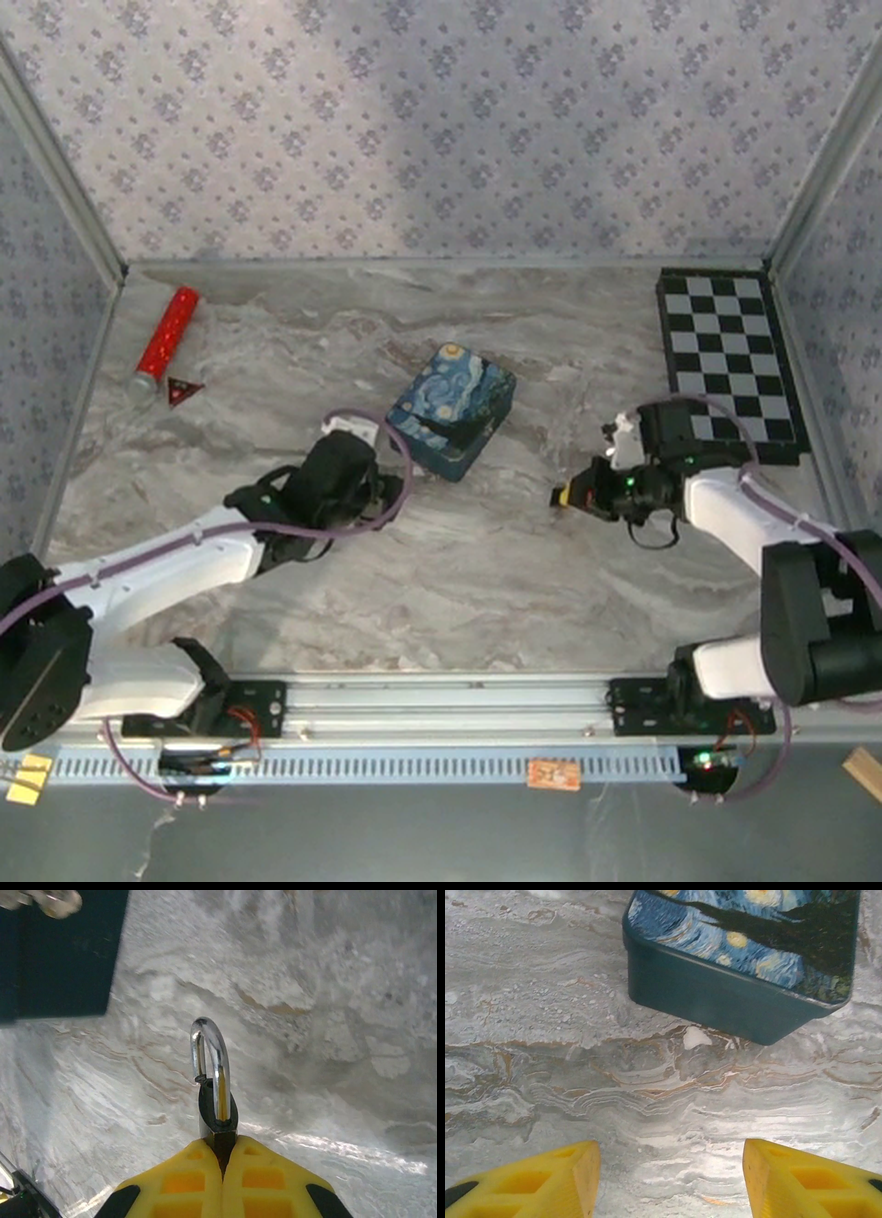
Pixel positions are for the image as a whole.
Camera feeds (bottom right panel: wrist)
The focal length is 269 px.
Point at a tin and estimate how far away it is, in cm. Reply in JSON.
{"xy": [731, 999], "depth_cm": 15.9}
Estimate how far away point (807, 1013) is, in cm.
14.8
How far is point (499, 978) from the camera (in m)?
0.197
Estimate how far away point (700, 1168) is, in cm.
17.9
